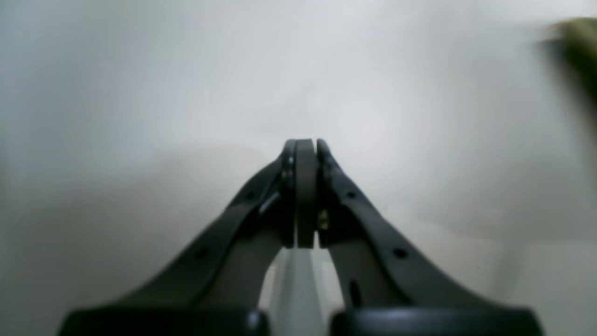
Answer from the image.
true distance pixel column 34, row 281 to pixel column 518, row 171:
26.1 cm.
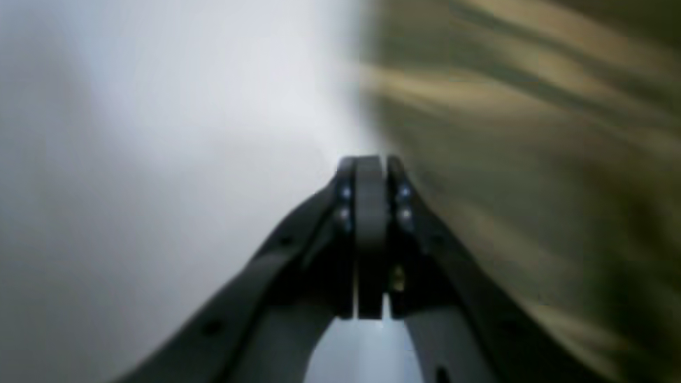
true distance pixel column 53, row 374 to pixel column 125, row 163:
11.1 cm.
